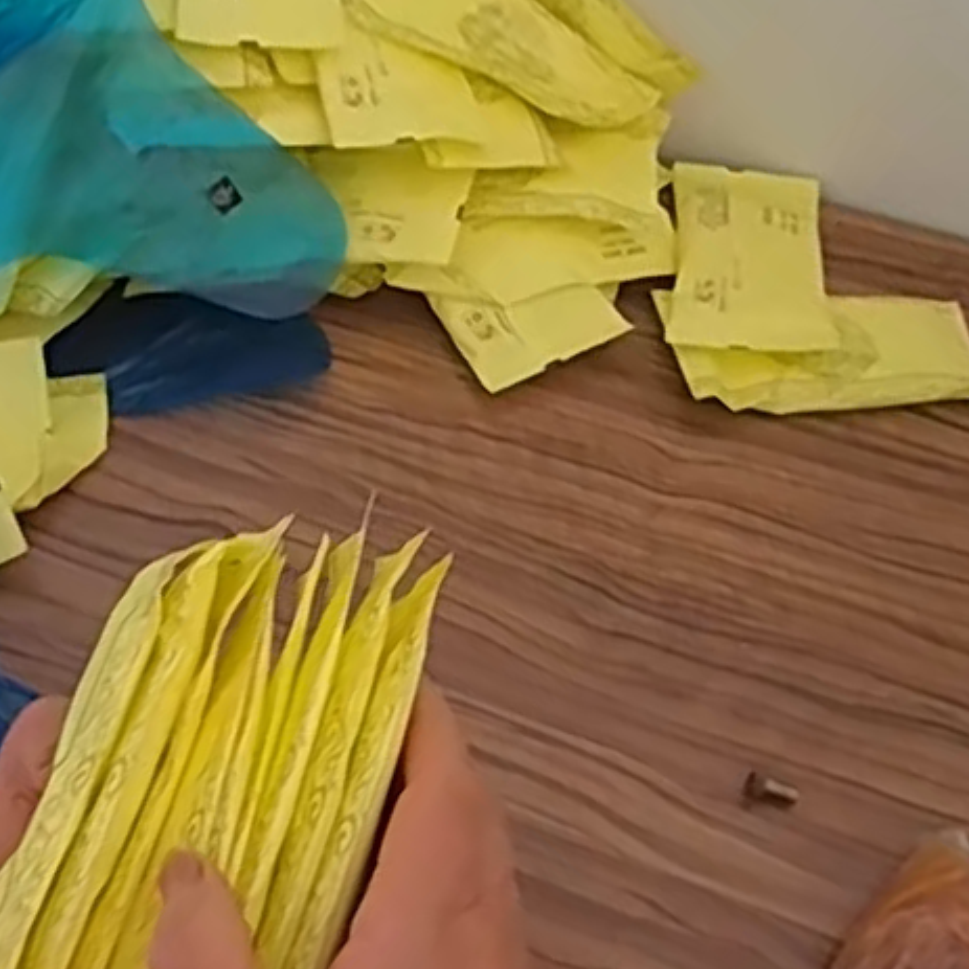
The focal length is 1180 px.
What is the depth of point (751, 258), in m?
0.65
